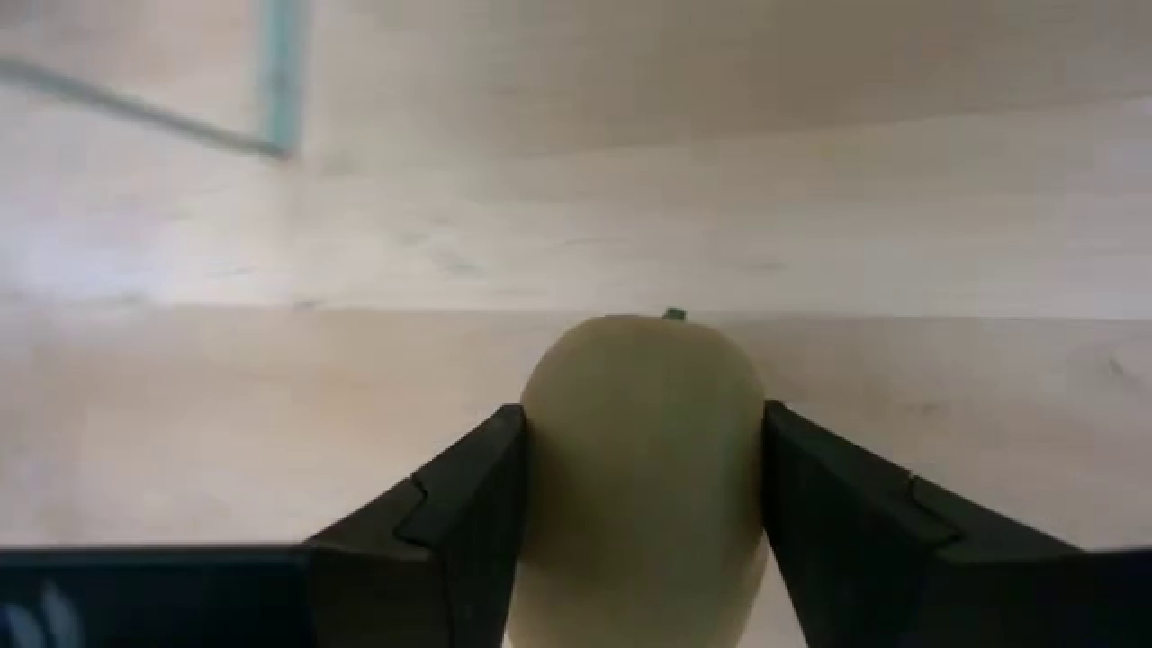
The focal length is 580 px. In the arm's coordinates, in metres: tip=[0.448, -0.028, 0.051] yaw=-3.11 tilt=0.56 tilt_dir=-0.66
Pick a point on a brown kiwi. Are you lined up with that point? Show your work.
Brown kiwi: pixel (639, 458)
Where the gripper would land: (635, 427)
Error right in the image ≈ 0.007 m
Error up in the image ≈ -0.001 m
Image right, in the arm's axes = (cos(yaw), sin(yaw)) = (cos(-3.11), sin(-3.11)) = (-1.000, -0.032)
Image up, in the arm's axes = (-sin(yaw), cos(yaw)) = (0.032, -1.000)
Move = error right × image right + error up × image up = 0.007 × (-1.000, -0.032) + (-0.001) × (0.032, -1.000) = (-0.007, 0.001) m
New position = tip + move = (0.448, -0.028) + (-0.007, 0.001) = (0.441, -0.027) m
Length of the move = √((-0.007)² + 0.001²) = 0.007 m
Lined up (within 0.02 m)? 0.007 < 0.02, so yes
